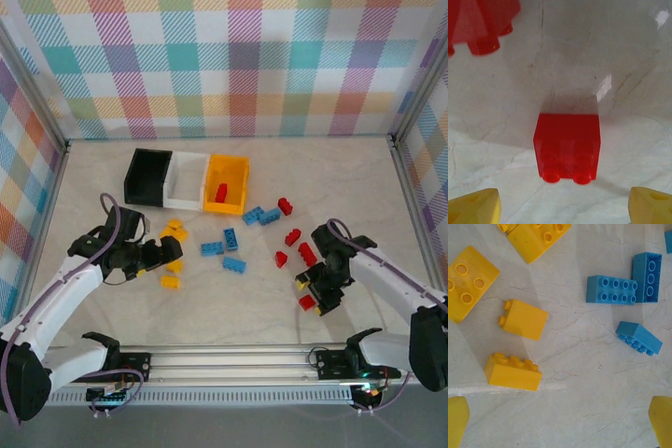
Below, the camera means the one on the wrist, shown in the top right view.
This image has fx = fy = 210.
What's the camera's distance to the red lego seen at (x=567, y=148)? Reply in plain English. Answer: The camera is 3.8 in from the red lego seen at (x=567, y=148).
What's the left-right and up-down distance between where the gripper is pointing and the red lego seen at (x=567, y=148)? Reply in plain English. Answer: Go 0.1 in right and 0.7 in up.
